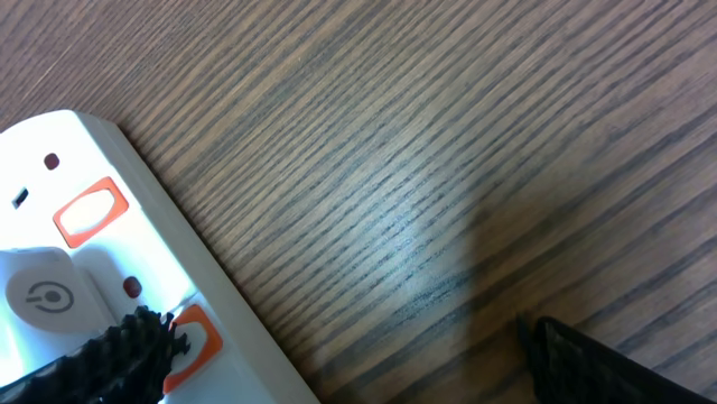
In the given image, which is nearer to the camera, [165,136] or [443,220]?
[443,220]

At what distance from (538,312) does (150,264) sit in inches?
4.55

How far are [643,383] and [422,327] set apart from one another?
55 millimetres

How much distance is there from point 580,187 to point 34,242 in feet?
0.555

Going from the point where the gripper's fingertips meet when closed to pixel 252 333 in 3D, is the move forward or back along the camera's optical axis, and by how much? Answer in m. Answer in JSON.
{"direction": "forward", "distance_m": 0.019}

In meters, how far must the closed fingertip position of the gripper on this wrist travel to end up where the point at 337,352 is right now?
0.024

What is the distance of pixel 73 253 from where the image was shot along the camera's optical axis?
0.114m

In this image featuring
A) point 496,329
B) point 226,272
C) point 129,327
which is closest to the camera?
point 129,327

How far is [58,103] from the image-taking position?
158 millimetres

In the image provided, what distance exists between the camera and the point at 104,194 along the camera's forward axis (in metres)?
0.119

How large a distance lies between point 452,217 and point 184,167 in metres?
0.099

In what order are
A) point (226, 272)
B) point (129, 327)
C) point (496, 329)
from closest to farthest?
point (129, 327) → point (496, 329) → point (226, 272)

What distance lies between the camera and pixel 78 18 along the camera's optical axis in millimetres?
159

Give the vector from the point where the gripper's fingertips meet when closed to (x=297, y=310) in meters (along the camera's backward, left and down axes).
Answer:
(-0.025, 0.019, 0.001)

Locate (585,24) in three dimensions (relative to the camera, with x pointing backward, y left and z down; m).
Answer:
(-0.102, -0.065, -0.050)

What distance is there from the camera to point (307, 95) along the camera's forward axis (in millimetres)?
125

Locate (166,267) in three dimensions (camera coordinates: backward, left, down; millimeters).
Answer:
(-113, 59, 21)

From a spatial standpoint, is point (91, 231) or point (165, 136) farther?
point (165, 136)

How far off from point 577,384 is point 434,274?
4.3 cm

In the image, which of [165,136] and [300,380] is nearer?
[300,380]

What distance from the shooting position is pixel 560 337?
82 millimetres

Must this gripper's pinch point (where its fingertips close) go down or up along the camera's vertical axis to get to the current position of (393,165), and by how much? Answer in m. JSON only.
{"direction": "up", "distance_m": 0.046}

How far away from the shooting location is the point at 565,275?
0.325 feet

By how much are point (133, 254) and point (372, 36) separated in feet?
0.341

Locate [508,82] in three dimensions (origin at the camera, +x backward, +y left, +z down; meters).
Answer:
(-0.107, -0.045, -0.035)

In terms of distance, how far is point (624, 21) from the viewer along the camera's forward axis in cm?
10.0

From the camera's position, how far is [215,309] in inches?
4.34
